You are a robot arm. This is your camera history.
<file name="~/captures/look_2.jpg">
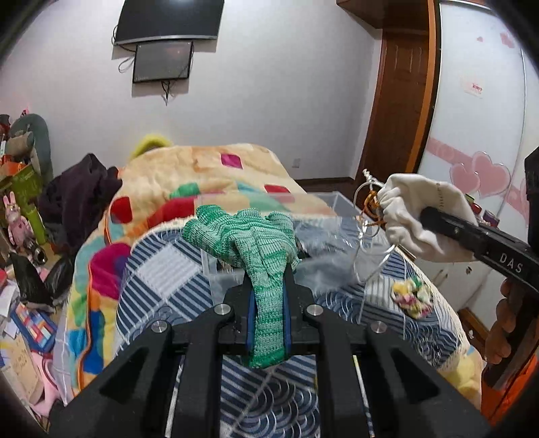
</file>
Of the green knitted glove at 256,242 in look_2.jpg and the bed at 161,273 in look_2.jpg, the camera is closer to the green knitted glove.
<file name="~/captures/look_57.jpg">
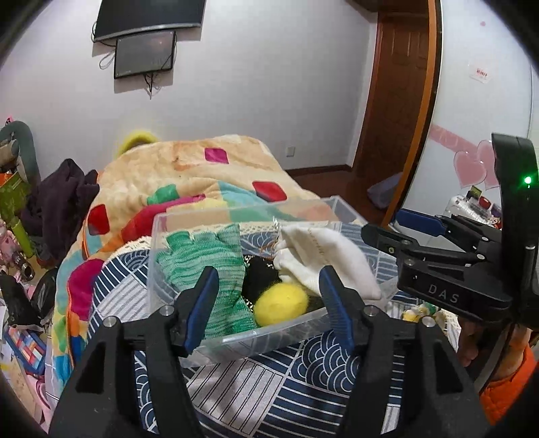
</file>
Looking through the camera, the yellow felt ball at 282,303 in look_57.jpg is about 15 cm away.
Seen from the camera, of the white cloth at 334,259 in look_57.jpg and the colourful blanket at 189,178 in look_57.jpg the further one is the colourful blanket.
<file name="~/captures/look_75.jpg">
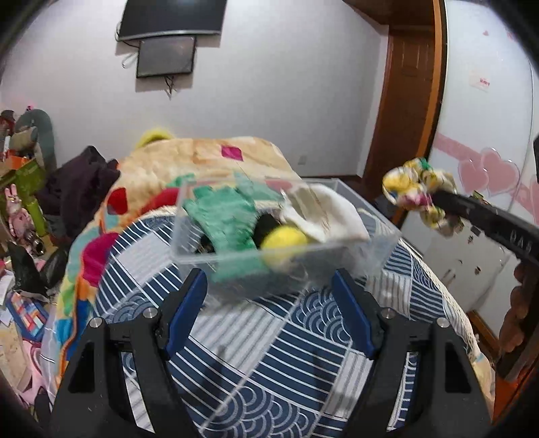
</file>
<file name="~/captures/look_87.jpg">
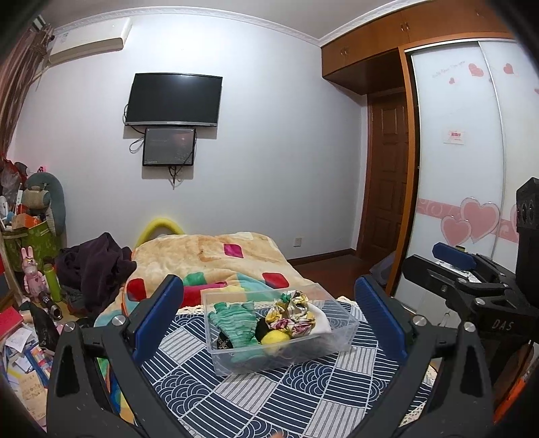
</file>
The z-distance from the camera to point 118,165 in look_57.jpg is 57 cm.
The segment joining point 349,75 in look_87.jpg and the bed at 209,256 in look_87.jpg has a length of 209 cm.
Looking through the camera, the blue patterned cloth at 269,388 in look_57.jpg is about 14 cm away.
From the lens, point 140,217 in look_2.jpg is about 53 cm away.
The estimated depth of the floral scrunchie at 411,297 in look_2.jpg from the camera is 24 cm.
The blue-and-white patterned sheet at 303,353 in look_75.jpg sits 16 cm from the camera.
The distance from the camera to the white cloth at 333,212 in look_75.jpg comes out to 21 cm.
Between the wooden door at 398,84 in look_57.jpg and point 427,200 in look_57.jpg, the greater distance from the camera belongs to the wooden door at 398,84 in look_57.jpg.
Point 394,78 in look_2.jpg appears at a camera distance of 147 cm.
